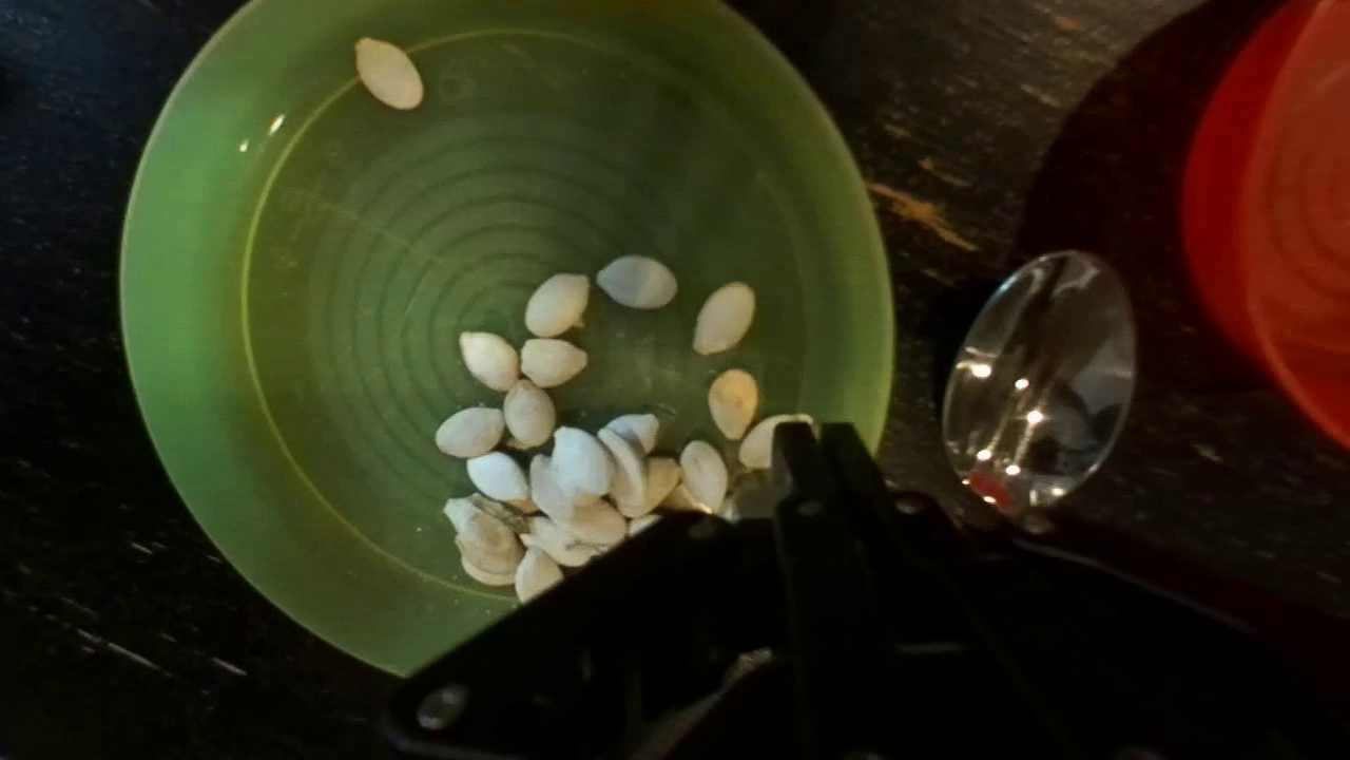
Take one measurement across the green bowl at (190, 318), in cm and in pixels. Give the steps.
Physical size ≈ 18.6 cm
Edge pixels: (145, 425), (817, 101)
Size in pixels = √((817 - 145)² + (425 - 101)²) = 746 px
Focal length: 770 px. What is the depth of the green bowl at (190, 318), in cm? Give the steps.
Depth = focal length · physical size / size in pixels = 770 · 18.6 / 746 = 19.2 cm
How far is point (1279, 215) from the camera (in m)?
0.178
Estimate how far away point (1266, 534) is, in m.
0.200
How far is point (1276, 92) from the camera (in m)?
0.144
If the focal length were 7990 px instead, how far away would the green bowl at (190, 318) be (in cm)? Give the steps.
Depth = focal length · physical size / size in pixels = 7990 · 18.6 / 746 = 199.2 cm
